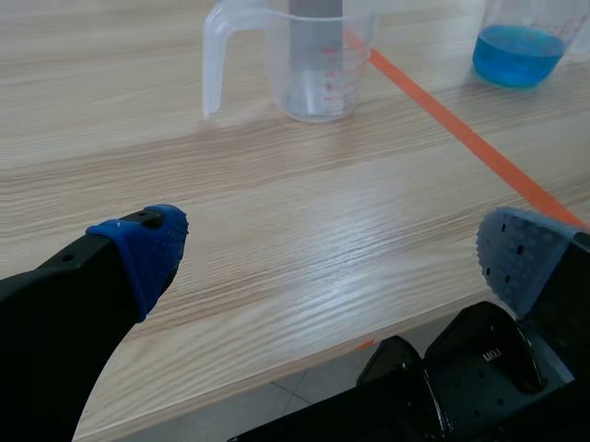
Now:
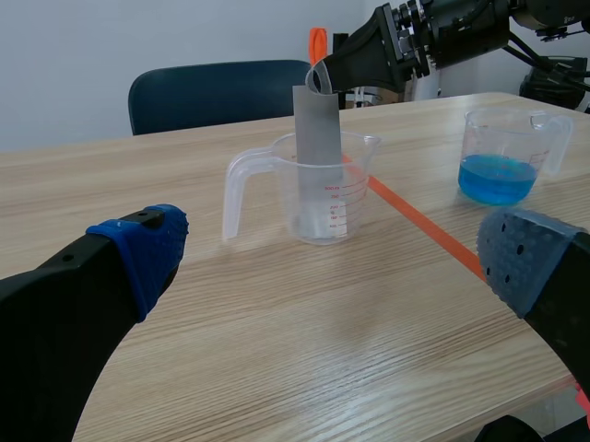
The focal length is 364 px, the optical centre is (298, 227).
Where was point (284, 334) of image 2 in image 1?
[270, 214]
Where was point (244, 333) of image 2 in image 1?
[227, 212]
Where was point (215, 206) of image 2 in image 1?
[194, 78]
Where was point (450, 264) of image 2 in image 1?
[453, 148]
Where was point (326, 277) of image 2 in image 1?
[318, 157]
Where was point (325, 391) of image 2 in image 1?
[312, 271]
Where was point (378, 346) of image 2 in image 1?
[370, 228]
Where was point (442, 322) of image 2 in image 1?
[439, 206]
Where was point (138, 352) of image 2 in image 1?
hidden
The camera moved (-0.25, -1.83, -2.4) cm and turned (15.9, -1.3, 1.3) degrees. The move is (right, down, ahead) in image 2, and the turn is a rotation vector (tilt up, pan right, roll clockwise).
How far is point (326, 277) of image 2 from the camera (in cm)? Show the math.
In image 1: (318, 157)
Lens distortion: small
With the camera's turn undone = (318, 157) rotated by (-15.9, 1.3, -1.3) degrees = (326, 258)
Disparity in y = 258 - 277 = -19 px
Pixels from centre = 258 - 227 = 31 px
Depth = (focal length * move down - pixels from centre * move ahead) / disparity = (364 * (-1.83) - 31 * (-2.4)) / (-19) = (-666.12 - (-74.4)) / (-19) = -591.72 / (-19) = 31.1 cm
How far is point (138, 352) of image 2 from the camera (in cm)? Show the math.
In image 1: hidden, so can't triangulate
Estimated depth ~ 24.2 cm
